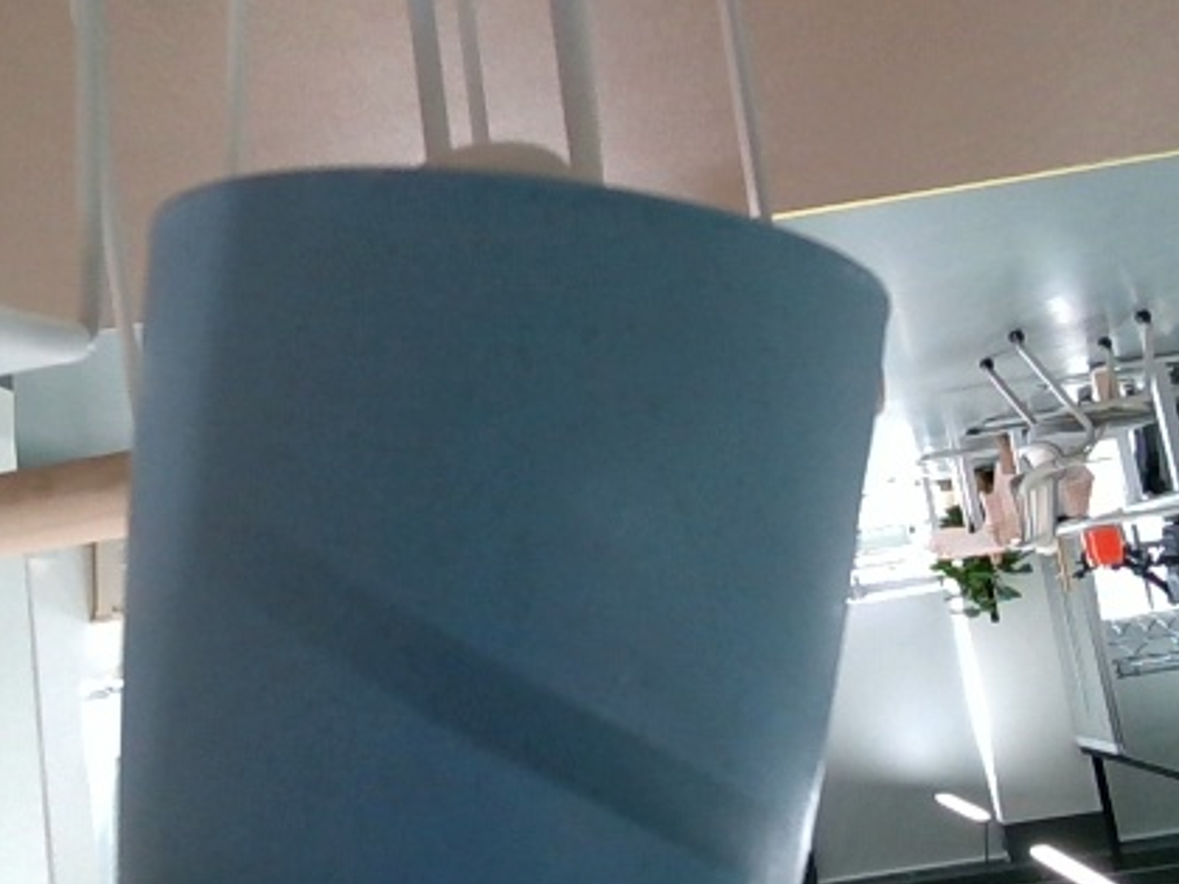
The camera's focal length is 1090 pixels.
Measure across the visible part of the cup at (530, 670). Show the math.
True size: about 6.1 cm
Edges: (127, 643), (836, 691)
Apparent size = sqrt((836 - 127)^2 + (691 - 643)^2) = 711 px
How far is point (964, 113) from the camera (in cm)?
48.2
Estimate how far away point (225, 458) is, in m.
0.082
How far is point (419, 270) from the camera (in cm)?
7.5
